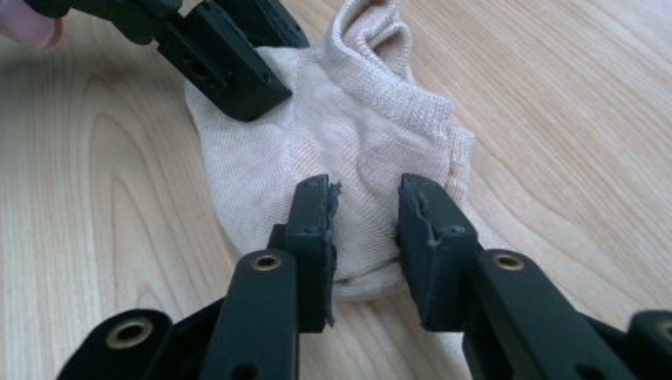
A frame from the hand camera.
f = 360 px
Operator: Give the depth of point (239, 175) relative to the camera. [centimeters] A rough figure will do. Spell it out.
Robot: Eleven centimetres
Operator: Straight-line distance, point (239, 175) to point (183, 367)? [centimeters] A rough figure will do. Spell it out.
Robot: Six centimetres
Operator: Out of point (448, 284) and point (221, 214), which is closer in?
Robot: Point (448, 284)
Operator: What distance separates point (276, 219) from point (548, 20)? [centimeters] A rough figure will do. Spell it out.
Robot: Fifteen centimetres
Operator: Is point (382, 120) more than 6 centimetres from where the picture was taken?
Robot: Yes
